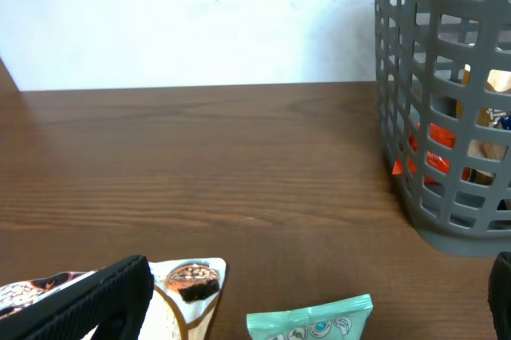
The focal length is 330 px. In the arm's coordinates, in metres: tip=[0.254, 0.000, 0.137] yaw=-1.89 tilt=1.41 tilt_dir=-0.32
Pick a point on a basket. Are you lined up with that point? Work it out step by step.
Basket: at (469, 13)
Going straight down, the gripper lands: below the picture
Offset right in the picture ≈ 0.083 m
Offset up in the picture ≈ 0.114 m
Picture right, in the arm's axes = (cos(yaw), sin(yaw)) = (cos(-1.89), sin(-1.89)) = (-0.314, -0.949)
Picture up, in the arm's axes = (-sin(yaw), cos(yaw)) = (0.949, -0.314)
Move = offset right × picture right + offset up × picture up = 0.083 × (-0.314, -0.949) + 0.114 × (0.949, -0.314) = (0.082, -0.115) m
New position = tip + move = (0.254, 0.000) + (0.082, -0.115) = (0.336, -0.115) m
Distance to move = √(0.082² + (-0.115)²) = 0.141 m
Lined up (within 0.02 m)? 0.141 ≥ 0.02, so no
